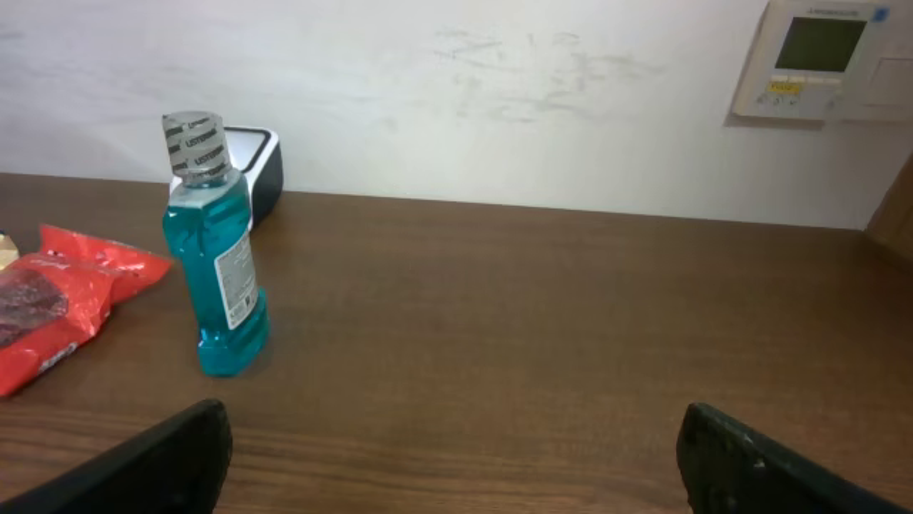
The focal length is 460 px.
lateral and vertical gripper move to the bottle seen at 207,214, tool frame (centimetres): left: 14.6 / down: 2.0
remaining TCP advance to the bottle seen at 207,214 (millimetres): 184
